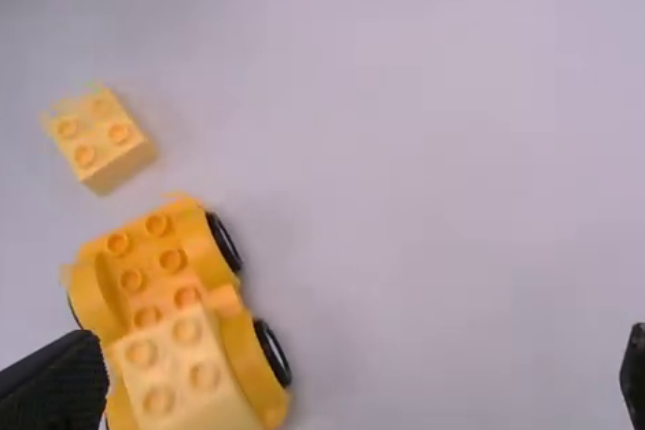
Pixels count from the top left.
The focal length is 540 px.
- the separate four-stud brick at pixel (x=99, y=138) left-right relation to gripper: left
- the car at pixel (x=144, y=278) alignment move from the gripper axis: 8.2 cm to the left / 5.6 cm down
